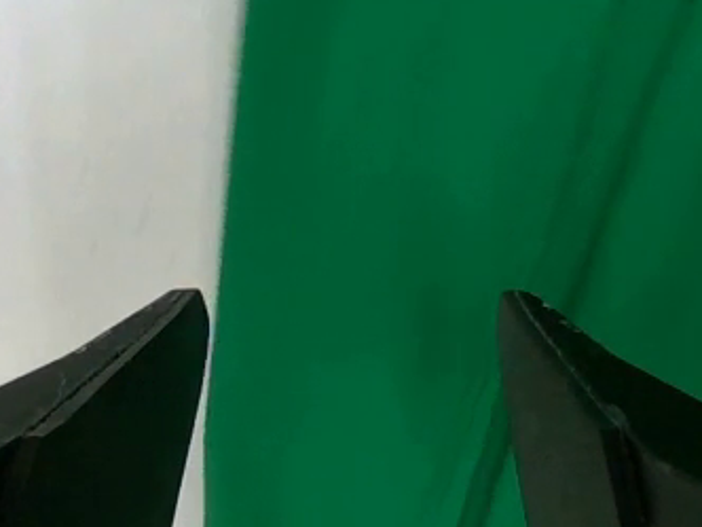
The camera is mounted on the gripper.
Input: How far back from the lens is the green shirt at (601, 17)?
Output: 0.200 m
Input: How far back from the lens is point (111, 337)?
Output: 0.120 m
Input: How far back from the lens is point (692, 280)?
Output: 0.228 m
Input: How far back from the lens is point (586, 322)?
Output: 0.243 m
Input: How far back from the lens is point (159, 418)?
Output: 0.125 m
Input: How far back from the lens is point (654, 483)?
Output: 0.067 m
